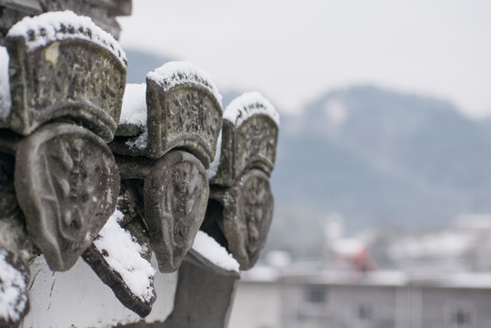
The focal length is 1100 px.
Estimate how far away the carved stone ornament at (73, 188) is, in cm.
87.6
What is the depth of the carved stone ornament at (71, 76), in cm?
86.4
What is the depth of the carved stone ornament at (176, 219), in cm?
103.4
